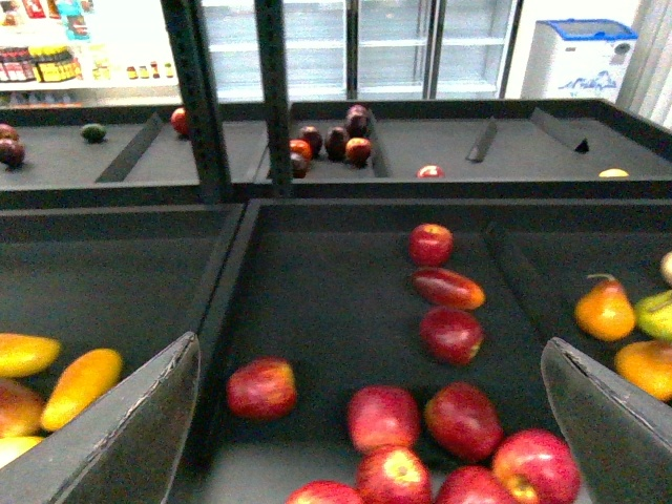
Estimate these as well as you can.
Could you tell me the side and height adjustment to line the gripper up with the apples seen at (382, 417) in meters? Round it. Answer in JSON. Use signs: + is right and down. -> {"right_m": 0.04, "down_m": 0.33}
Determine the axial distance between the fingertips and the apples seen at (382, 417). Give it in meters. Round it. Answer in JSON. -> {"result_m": 0.25}
